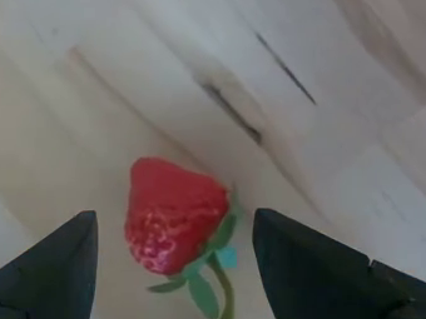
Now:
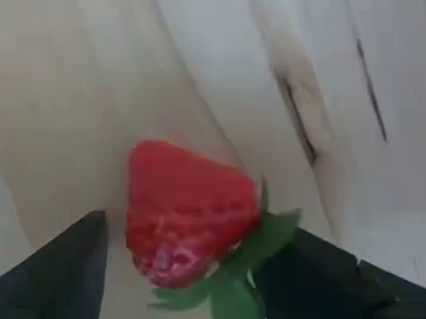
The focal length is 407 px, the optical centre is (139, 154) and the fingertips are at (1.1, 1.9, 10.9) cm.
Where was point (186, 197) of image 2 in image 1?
[166, 197]
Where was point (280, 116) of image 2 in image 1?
[220, 117]
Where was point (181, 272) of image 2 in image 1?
[165, 257]
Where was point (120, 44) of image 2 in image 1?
[76, 105]
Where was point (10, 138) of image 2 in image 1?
[19, 194]
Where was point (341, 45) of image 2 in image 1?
[245, 43]
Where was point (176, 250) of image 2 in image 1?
[160, 239]
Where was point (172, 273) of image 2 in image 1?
[159, 258]
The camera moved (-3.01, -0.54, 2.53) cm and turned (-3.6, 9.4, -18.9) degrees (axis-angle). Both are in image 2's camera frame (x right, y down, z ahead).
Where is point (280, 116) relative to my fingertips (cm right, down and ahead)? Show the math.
Same point in image 1: (220, 117)
Lens distortion: small
Without the rotation = (220, 117) rotated by (3.6, -9.4, 18.9) degrees = (165, 110)
Disparity in x = 165 - 280 = -115 px
Pixels from centre = 165 - 139 = 26 px
Depth = (focal length · move right - pixels from centre · move ahead) / disparity = (407 · (-3.01) - 26 · 2.53) / (-115) = (-1225.07 - 65.78) / (-115) = -1290.85 / (-115) = 11.2 cm
Right of the camera = (x - centre x) · depth / focal length = (280 - 139) · 11.2 / 407 = 3.9 cm
Down from the camera = (y - centre y) · depth / focal length = (116 - 154) · 11.2 / 407 = -1.0 cm
From the fingertips = (right, down, depth) - fingertips = (3.9, -1.0, 11.2) - (1.1, 1.9, 10.9) = (2.8, -2.9, 0.3) cm
Would the fingertips close on that exact spot? no
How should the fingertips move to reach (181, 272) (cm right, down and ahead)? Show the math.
Same point in image 1: (165, 257)
Lens distortion: small
Without the rotation = (165, 257) rotated by (3.6, -9.4, 18.9) degrees = (69, 223)
Disparity in x = 69 - 181 = -112 px
Pixels from centre = 69 - 139 = -70 px
Depth = (focal length · move right - pixels from centre · move ahead) / disparity = (407 · (-3.01) - (-70) · 2.53) / (-112) = (-1225.07 - (-177.1)) / (-112) = -1047.97 / (-112) = 9.4 cm
Right of the camera = (x - centre x) · depth / focal length = (181 - 139) · 9.4 / 407 = 1.0 cm
Down from the camera = (y - centre y) · depth / focal length = (272 - 154) · 9.4 / 407 = 2.7 cm
From the fingertips = (right, down, depth) - fingertips = (1.0, 2.7, 9.4) - (1.1, 1.9, 10.9) = (-0.1, 0.8, -1.5) cm
Would the fingertips close on that exact spot? yes
